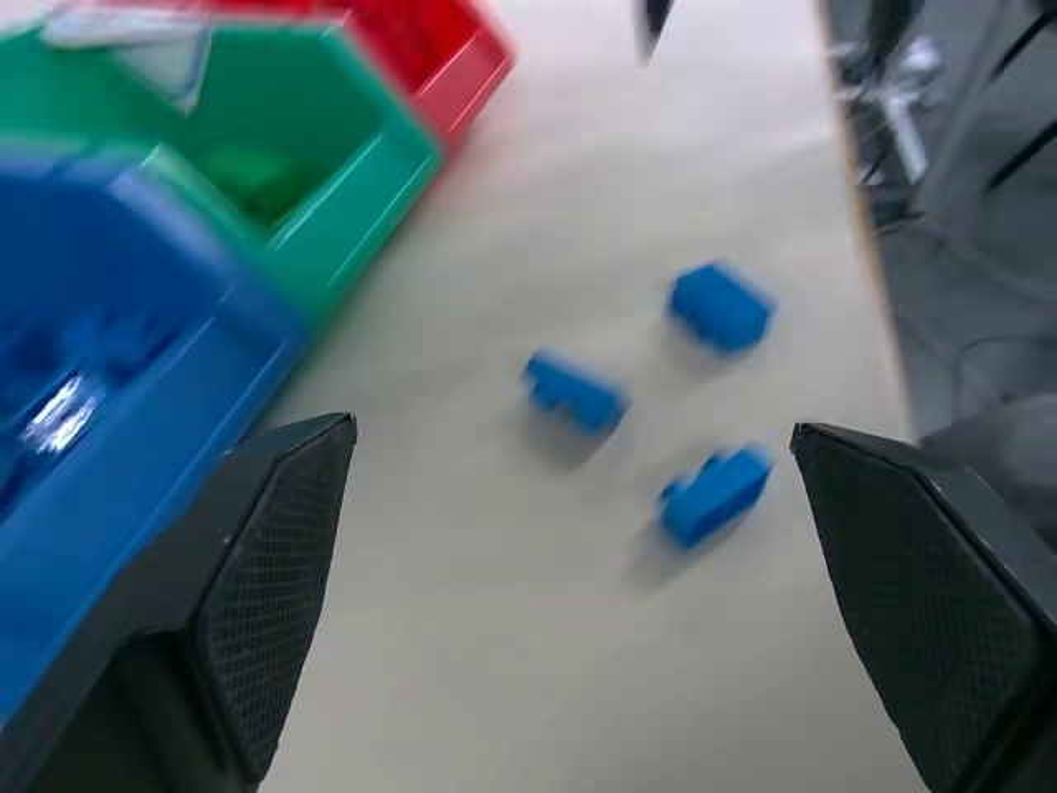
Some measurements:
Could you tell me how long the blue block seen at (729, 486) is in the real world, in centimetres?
3.3 cm
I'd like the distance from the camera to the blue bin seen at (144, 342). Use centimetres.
19.9 cm
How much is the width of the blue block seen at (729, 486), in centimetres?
1.6 cm
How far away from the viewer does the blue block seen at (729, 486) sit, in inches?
6.8 in
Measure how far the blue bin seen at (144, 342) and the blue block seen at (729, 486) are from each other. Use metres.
0.178 m
